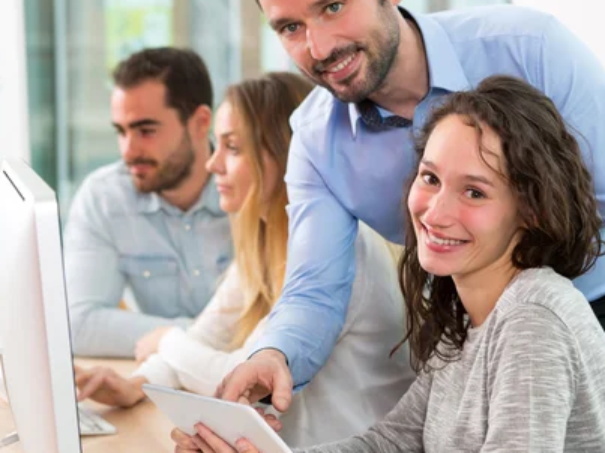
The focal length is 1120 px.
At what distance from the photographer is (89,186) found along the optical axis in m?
2.92

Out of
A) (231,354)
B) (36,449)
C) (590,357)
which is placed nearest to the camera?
(36,449)

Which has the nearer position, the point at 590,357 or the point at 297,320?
the point at 590,357

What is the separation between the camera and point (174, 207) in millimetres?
2945

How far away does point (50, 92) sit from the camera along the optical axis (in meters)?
4.77

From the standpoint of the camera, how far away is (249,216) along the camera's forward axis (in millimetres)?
2380

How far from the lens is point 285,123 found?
8.18 feet

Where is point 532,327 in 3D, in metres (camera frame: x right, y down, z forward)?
(0.29, 0.13, 1.40)

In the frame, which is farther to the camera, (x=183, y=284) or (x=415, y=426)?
(x=183, y=284)

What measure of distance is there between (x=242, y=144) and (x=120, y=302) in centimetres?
62

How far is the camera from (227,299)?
2.42 meters

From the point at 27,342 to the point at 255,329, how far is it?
1180mm

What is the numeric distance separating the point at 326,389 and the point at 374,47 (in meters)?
0.59

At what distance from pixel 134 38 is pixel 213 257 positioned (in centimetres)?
219

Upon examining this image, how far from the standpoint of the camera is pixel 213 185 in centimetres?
294

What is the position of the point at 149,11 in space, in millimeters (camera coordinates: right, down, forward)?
(-671, -944, 4864)

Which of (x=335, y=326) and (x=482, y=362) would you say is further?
(x=335, y=326)

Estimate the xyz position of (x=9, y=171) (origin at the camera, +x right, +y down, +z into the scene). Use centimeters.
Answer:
(-32, -6, 122)

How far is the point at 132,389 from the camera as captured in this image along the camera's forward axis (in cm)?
210

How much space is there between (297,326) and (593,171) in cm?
56

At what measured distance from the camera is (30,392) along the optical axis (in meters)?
1.09

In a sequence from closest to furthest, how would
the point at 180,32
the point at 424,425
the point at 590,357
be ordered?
the point at 590,357, the point at 424,425, the point at 180,32
